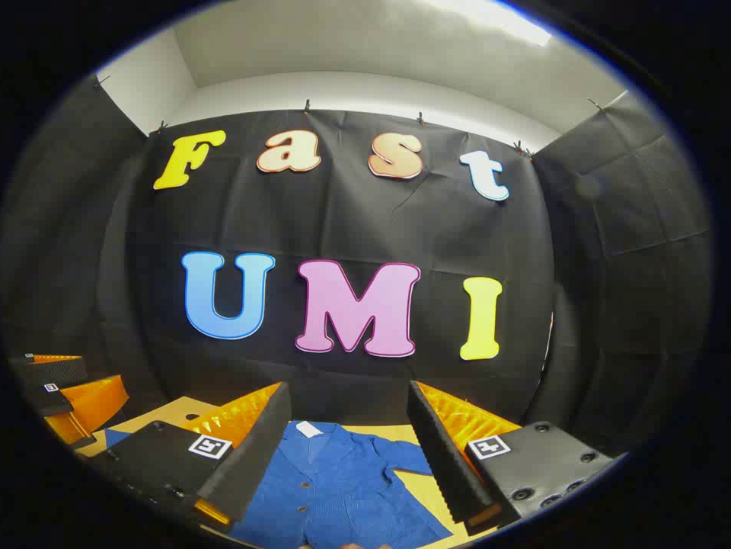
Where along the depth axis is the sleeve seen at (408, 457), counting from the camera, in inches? 18.4
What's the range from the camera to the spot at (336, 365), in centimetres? 67.6
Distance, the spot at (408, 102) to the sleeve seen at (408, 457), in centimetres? 181.7
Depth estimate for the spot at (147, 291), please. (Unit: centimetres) 60.2
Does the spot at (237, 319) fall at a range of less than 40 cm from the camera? nope
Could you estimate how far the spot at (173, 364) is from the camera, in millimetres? 601
